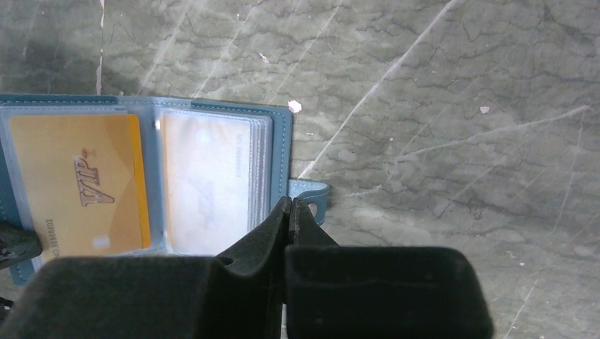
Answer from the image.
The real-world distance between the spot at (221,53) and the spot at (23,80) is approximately 13 cm.
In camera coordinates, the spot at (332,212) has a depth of 18 cm.
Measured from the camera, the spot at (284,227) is 11 cm away.
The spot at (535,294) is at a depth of 18 cm.
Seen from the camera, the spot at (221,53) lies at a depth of 17 cm.
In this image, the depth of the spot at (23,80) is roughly 19 cm.
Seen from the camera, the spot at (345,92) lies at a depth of 16 cm.
